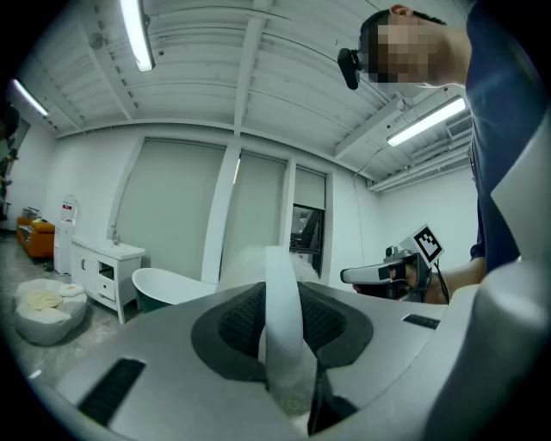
Prompt: Please report the distance between the lens and the bathtub located at column 169, row 287. Answer in meters.
Response: 1.14

Prompt: I wonder if pixel column 324, row 179 is further away from the camera than pixel column 216, row 137.
Response: Yes

Prompt: What's the distance between the bathtub located at column 169, row 287 and pixel column 216, row 137 (meters)?
Response: 2.08

Prompt: Quick one: depth of pixel column 222, row 172 (meters)?
Response: 1.64

Prompt: distance from camera to pixel column 355, row 277 (meters)?
Response: 0.19

Prompt: In this picture, how far from the camera is pixel column 348, row 207 (meters)?
Response: 2.18

Prompt: what is distance of pixel column 309, row 204 to the camera
Answer in meters.
Response: 2.15

